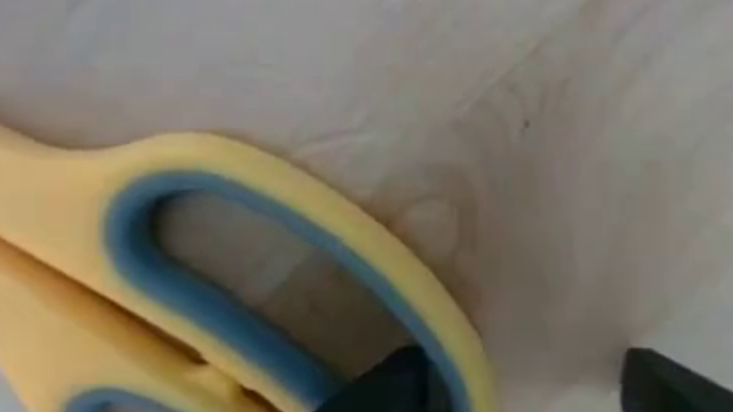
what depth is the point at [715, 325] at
The depth is 9.2 cm.
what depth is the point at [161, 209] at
The depth is 9.6 cm.
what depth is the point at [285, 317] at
The depth is 9.8 cm.
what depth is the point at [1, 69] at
The depth is 9.3 cm.
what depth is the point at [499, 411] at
The depth is 9.8 cm.
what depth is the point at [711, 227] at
The depth is 8.9 cm.
